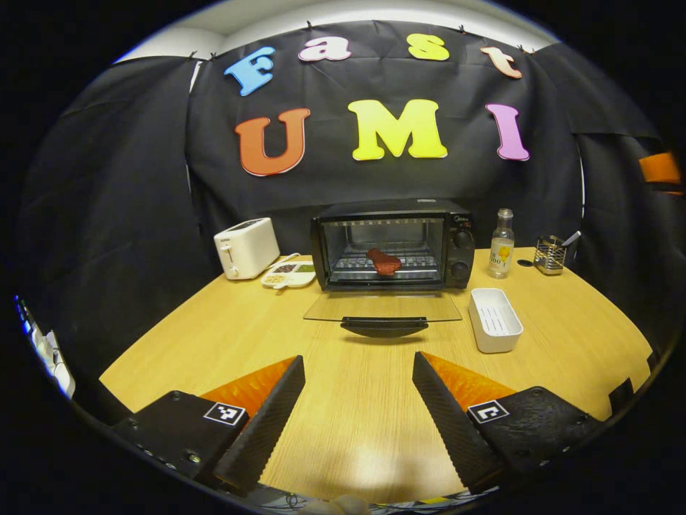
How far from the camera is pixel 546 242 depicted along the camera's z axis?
16.77 inches

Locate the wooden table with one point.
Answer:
(570, 336)

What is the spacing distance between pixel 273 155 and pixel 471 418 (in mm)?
929

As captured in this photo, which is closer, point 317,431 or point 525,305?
point 317,431

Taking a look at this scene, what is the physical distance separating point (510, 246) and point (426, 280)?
23.2cm

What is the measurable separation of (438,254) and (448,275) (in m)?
0.056

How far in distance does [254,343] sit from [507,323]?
44.7 cm

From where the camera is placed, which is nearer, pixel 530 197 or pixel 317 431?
pixel 317 431

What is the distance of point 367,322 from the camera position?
0.335m

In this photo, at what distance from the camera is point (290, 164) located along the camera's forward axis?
763 millimetres

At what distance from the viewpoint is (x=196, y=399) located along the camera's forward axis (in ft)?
0.224

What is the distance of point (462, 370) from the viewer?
103 mm

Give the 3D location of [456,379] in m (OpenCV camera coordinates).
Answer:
(0.060, 0.075, 0.096)

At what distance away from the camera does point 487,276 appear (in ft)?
1.609

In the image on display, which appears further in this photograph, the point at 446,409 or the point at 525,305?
the point at 525,305

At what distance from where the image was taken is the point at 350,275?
1.715 feet

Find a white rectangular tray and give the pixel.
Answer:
(494, 320)

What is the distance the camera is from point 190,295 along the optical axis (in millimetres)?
806

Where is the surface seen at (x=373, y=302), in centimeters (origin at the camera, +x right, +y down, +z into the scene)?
(6.3, 10.6, 46.5)
